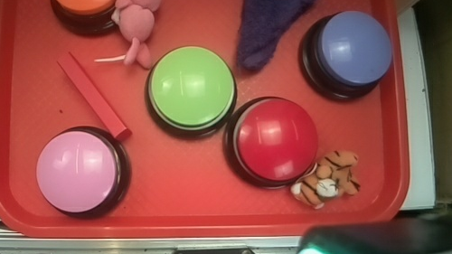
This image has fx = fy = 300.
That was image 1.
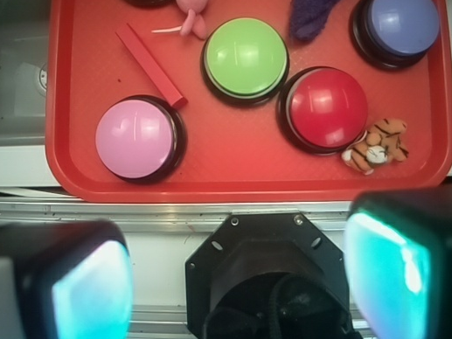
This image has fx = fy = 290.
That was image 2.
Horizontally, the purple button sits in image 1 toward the left.
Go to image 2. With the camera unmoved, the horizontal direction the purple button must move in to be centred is right.
